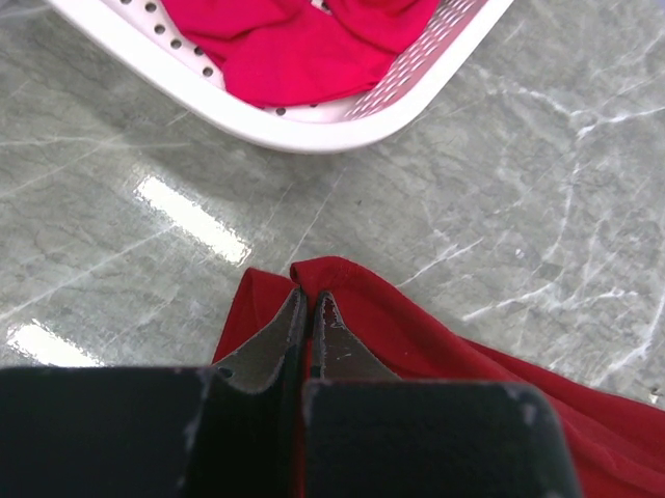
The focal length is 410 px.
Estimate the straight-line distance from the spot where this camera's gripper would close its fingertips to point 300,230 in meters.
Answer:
0.096

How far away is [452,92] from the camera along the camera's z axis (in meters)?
0.279

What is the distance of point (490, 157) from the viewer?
0.287 meters

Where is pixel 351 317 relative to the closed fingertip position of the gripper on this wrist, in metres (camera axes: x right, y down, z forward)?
(0.018, 0.020, 0.080)

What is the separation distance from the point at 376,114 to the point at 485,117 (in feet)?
0.528

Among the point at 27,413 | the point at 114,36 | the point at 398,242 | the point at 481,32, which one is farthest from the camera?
the point at 398,242

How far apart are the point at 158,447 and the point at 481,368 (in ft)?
0.825

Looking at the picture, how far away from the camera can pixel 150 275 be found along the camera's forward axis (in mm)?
213

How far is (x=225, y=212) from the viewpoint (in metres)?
0.226

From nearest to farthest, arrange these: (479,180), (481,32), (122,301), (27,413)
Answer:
(27,413) < (481,32) < (122,301) < (479,180)

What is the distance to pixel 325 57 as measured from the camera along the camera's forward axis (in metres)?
0.234

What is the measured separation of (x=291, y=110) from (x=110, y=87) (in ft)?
0.314

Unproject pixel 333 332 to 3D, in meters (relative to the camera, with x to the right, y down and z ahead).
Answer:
(0.000, 0.020, 0.101)

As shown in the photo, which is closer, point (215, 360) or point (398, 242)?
point (215, 360)

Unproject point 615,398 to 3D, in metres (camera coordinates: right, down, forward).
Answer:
(0.213, 0.110, 0.301)

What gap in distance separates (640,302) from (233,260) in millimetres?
325

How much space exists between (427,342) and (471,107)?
166 millimetres

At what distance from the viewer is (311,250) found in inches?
9.50

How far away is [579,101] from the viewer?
1.041 ft

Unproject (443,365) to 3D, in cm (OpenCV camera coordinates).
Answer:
(6.8, 6.9, 24.7)

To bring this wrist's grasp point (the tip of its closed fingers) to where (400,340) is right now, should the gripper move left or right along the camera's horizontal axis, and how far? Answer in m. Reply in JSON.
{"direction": "right", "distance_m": 0.047}

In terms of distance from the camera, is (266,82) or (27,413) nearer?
(27,413)

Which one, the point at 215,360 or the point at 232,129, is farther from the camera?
the point at 215,360

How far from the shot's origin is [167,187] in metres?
0.218

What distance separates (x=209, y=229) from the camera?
22.3 centimetres

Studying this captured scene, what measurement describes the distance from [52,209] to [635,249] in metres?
0.409

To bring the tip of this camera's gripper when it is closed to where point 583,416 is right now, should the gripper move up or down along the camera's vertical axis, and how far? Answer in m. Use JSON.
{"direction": "down", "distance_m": 0.101}
